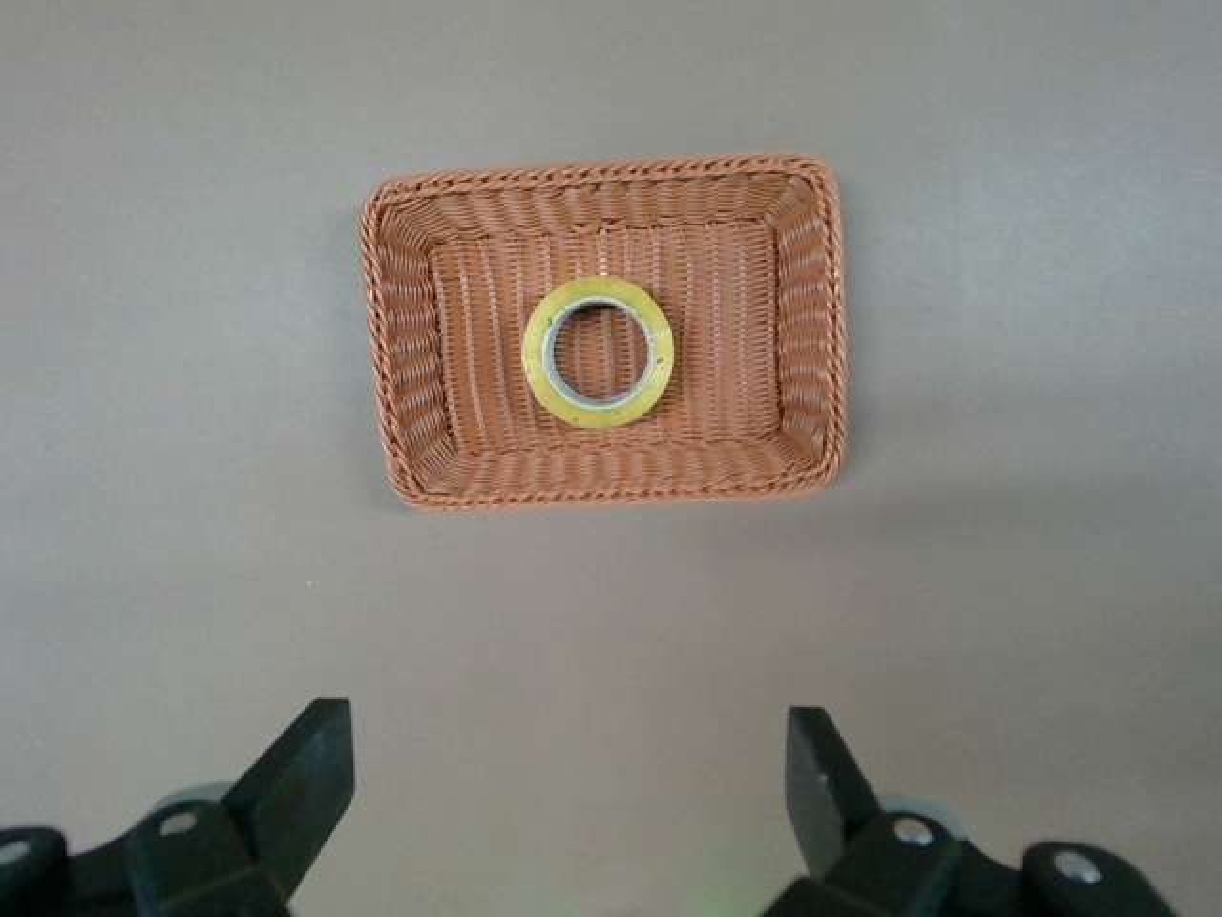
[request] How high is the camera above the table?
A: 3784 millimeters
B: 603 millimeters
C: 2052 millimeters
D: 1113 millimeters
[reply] B
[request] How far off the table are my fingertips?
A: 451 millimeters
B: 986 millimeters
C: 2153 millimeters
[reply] A
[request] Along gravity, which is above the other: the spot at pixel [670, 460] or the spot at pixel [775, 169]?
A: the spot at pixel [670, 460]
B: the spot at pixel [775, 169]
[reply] B
